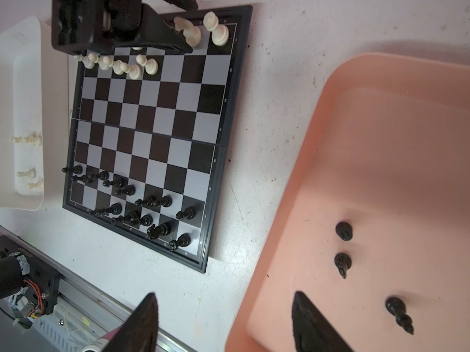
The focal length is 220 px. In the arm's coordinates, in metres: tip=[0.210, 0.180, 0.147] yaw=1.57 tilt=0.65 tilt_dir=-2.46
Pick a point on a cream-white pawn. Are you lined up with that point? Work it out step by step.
Cream-white pawn: at (151, 67)
Going straight down, the gripper lands at: (276, 241)
Error right in the picture ≈ -0.134 m
Error up in the picture ≈ 0.171 m
Picture right, in the arm's axes = (cos(yaw), sin(yaw)) = (cos(1.57), sin(1.57)) = (0.001, 1.000)
Picture up, in the arm's axes = (-sin(yaw), cos(yaw)) = (-1.000, 0.001)
Move = error right × picture right + error up × picture up = -0.134 × (0.001, 1.000) + 0.171 × (-1.000, 0.001) = (-0.171, -0.134) m
Goal = tip + move = (0.210, 0.180) + (-0.171, -0.134) = (0.039, 0.046) m
Length of the move = √((-0.171)² + (-0.134)²) = 0.217 m
Lined up (within 0.02 m)? 0.217 ≥ 0.02, so no
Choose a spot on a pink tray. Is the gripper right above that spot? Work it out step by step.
Pink tray: at (423, 161)
Going straight down, the gripper lands at: (276, 241)
Error right in the picture ≈ 0.109 m
Error up in the picture ≈ 0.064 m
Picture right, in the arm's axes = (cos(yaw), sin(yaw)) = (cos(1.57), sin(1.57)) = (0.001, 1.000)
Picture up, in the arm's axes = (-sin(yaw), cos(yaw)) = (-1.000, 0.001)
Move = error right × picture right + error up × picture up = 0.109 × (0.001, 1.000) + 0.064 × (-1.000, 0.001) = (-0.064, 0.109) m
Goal = tip + move = (0.210, 0.180) + (-0.064, 0.109) = (0.146, 0.289) m
Length of the move = √((-0.064)² + 0.109²) = 0.126 m
Lined up (within 0.02 m)? 0.126 ≥ 0.02, so no
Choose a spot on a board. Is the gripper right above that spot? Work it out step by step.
Board: at (151, 126)
Going straight down, the gripper lands at: (276, 241)
Error right in the picture ≈ -0.142 m
Error up in the picture ≈ 0.111 m
Picture right, in the arm's axes = (cos(yaw), sin(yaw)) = (cos(1.57), sin(1.57)) = (0.001, 1.000)
Picture up, in the arm's axes = (-sin(yaw), cos(yaw)) = (-1.000, 0.001)
Move = error right × picture right + error up × picture up = -0.142 × (0.001, 1.000) + 0.111 × (-1.000, 0.001) = (-0.111, -0.142) m
Goal = tip + move = (0.210, 0.180) + (-0.111, -0.142) = (0.099, 0.038) m
Length of the move = √((-0.111)² + (-0.142)²) = 0.180 m
Lined up (within 0.02 m)? 0.180 ≥ 0.02, so no
